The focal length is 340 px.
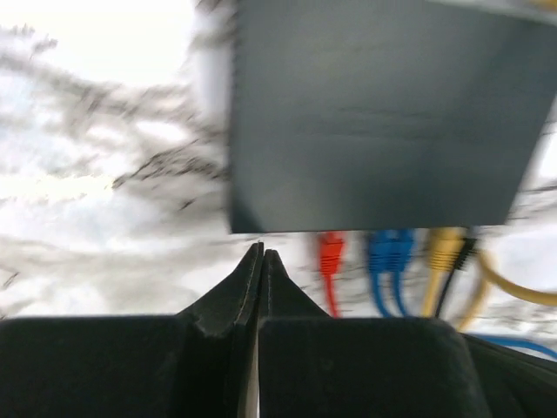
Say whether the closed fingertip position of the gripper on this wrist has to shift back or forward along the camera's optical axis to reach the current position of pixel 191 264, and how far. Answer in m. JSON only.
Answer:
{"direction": "forward", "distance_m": 0.028}

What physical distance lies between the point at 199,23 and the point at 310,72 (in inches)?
1.91

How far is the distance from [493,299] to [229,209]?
0.23 metres

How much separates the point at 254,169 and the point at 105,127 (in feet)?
0.21

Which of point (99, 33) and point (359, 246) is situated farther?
point (359, 246)

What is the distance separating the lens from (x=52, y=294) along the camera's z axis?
165 mm

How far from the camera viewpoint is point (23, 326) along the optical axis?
0.110ft

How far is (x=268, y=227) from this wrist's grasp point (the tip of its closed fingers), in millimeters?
12

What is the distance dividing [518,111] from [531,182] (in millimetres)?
79

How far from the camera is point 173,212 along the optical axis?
0.16 meters

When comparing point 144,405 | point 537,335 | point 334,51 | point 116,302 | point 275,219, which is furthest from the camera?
point 537,335

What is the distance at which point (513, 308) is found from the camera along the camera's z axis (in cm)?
26.9

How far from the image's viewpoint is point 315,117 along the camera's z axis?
13.4cm

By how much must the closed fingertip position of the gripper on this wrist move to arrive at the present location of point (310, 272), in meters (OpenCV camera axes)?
(0.024, 0.016, 0.050)

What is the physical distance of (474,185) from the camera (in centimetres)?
17.1

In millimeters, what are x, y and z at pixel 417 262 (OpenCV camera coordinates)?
(88, 32, 219)

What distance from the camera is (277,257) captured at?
130mm

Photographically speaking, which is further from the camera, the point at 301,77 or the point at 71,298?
the point at 71,298

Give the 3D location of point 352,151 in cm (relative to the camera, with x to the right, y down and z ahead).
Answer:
(3.1, -2.6, 14.5)

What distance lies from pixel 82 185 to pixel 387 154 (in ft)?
0.44

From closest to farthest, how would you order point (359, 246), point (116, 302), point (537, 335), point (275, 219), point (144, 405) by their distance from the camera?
1. point (144, 405)
2. point (275, 219)
3. point (116, 302)
4. point (359, 246)
5. point (537, 335)

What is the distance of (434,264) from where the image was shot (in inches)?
7.96

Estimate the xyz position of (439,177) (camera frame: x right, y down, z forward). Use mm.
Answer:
(76, -17, 163)

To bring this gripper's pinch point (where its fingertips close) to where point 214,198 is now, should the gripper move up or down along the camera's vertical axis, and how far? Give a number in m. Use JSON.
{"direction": "up", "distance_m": 0.026}

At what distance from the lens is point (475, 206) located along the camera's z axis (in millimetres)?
177

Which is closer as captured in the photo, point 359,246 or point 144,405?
point 144,405
